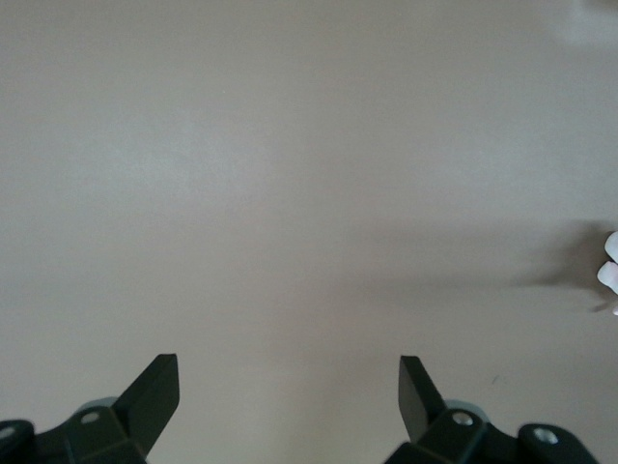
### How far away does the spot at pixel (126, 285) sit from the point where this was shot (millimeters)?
632mm

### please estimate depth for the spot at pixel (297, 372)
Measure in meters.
0.656m

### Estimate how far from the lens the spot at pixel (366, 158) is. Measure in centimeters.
61.4cm

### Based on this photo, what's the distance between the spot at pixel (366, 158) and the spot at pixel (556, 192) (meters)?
0.329m

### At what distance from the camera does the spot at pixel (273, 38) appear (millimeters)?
588mm

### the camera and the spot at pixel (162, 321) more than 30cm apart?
Yes

